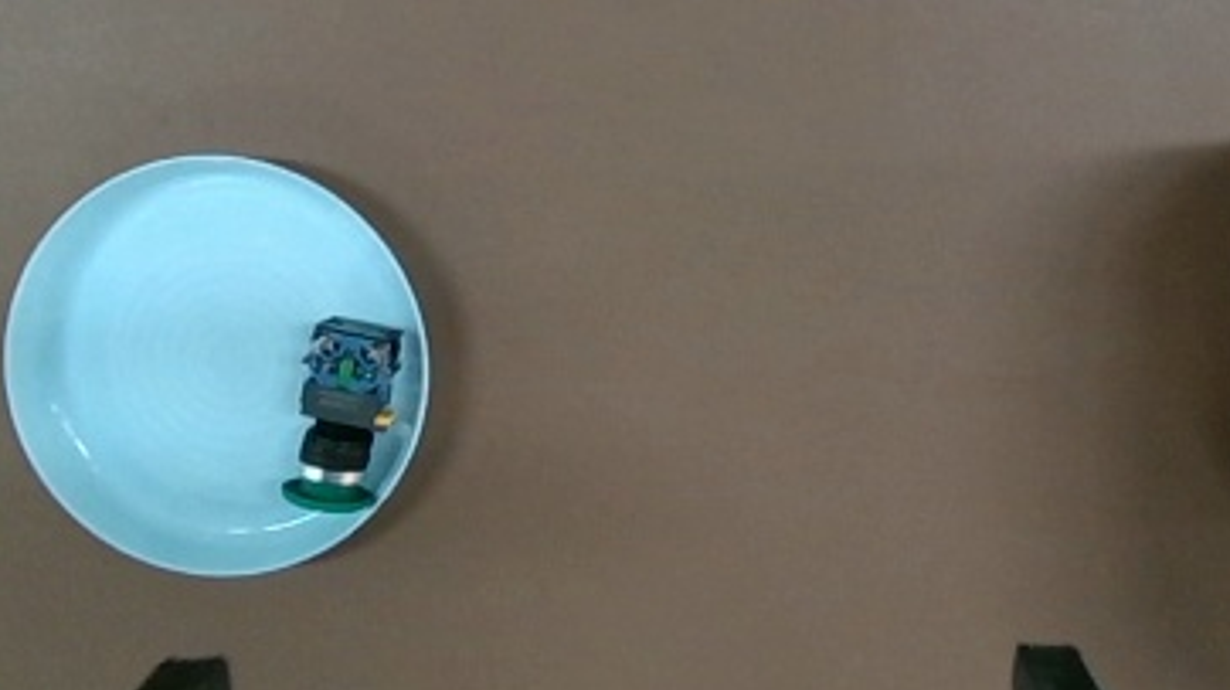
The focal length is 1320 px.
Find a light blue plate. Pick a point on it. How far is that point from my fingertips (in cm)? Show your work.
Where the fingertips would meet: pixel (631, 672), depth ≈ 16.4 cm
Light blue plate: pixel (171, 297), depth ≈ 58.3 cm
Forward = object depth - fingertip depth = 58.3 - 16.4 = 41.9 cm
Right of the fingertips ≈ -23.1 cm
Down from the fingertips ≈ -0.7 cm
Distance = √(forward² + right² + down²) = √(41.9² + (-23.1)² + (-0.7)²) = 47.9 cm
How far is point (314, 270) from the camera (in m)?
0.58
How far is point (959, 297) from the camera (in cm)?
58.1
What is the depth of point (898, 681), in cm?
59.5
